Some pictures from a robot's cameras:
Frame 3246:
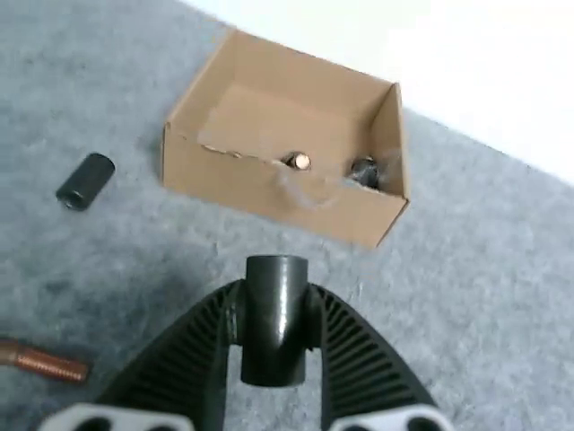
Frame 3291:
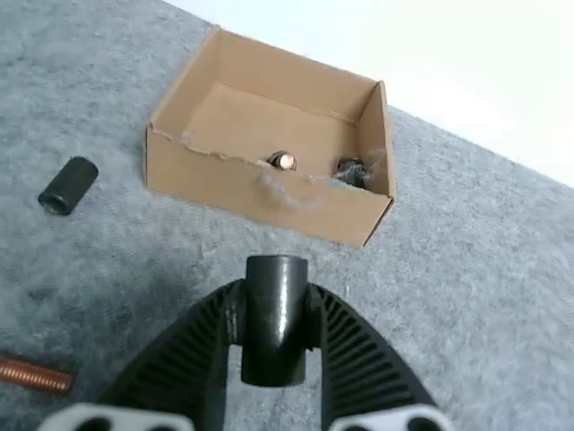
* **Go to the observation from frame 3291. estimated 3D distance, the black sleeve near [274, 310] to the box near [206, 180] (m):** 0.143
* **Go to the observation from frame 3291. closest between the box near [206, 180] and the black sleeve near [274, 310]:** black sleeve
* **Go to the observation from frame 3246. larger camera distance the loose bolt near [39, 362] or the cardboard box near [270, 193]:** cardboard box
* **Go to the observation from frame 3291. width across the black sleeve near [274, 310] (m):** 0.019
